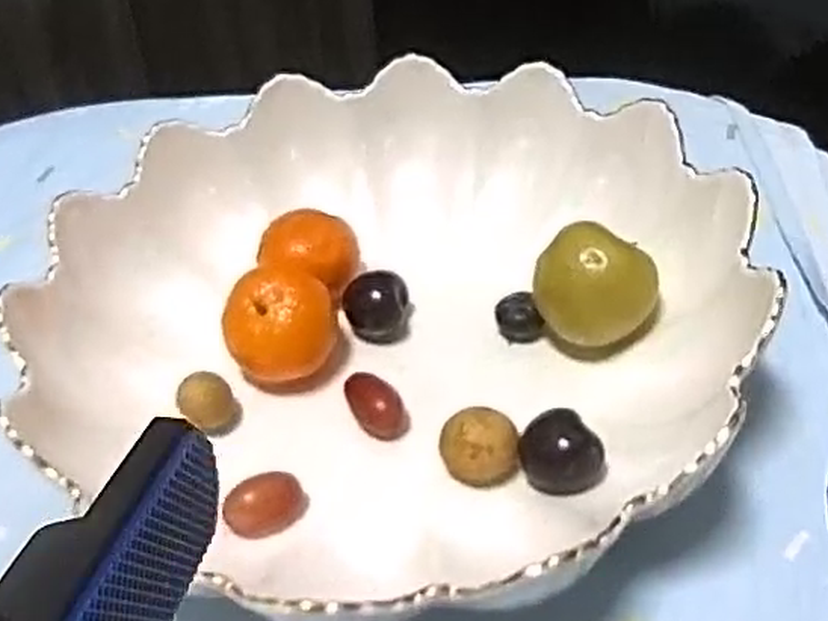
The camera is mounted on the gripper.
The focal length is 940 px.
(1) Order the white scalloped bowl and the green fruit at (597,289) by distance to the camera: which is closest?
A: the green fruit B: the white scalloped bowl
Solution: A: the green fruit
(2) Can you estimate how wide the green fruit at (597,289) actually is?
A: 1.9 in B: 1.2 in
Solution: A: 1.9 in
(3) Straight-line distance, the dark cherry-like fruit at (564,460) to the green fruit at (597,289)?
A: 2.8 in B: 1.8 in
Solution: A: 2.8 in
